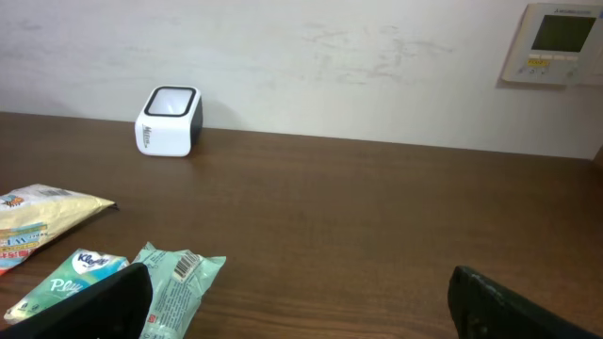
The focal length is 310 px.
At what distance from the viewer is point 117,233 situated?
353 millimetres

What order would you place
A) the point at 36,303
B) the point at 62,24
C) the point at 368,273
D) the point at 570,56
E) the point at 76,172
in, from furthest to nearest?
the point at 62,24 → the point at 570,56 → the point at 76,172 → the point at 368,273 → the point at 36,303

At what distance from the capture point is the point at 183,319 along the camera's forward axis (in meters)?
0.241

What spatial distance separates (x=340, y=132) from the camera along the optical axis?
634mm

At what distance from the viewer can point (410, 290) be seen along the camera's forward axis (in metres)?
0.308

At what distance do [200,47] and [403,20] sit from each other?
1.205 feet

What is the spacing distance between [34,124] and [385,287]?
2.351ft

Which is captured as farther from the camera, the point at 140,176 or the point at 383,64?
the point at 383,64

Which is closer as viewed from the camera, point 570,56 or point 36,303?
point 36,303

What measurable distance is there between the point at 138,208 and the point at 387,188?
35.8 centimetres

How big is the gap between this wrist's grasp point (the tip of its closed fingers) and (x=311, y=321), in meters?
0.204

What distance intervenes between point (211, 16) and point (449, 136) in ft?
1.680

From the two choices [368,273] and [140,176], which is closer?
[368,273]

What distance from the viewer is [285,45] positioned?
55.5cm

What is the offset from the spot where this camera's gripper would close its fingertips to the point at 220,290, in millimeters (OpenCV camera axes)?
(-76, 83, 198)

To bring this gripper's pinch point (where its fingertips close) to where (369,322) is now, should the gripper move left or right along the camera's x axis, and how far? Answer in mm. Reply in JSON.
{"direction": "right", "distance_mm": 64}

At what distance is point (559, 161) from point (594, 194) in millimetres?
127

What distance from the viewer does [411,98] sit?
1.926 feet

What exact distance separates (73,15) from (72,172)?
310 mm

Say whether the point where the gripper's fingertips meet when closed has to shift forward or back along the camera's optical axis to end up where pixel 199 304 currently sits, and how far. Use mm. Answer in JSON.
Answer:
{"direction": "forward", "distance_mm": 175}

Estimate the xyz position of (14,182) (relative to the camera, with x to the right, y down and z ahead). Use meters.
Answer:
(-0.404, 0.020, 0.430)

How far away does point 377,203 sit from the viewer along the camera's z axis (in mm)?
440

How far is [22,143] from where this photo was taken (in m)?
0.532

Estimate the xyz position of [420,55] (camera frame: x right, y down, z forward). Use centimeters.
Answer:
(21.9, -20.3, 54.6)

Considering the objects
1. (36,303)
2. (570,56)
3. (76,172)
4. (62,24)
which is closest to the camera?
(36,303)

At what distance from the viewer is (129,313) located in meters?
0.084

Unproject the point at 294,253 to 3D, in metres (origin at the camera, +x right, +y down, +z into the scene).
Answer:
(-0.005, 0.096, 0.342)
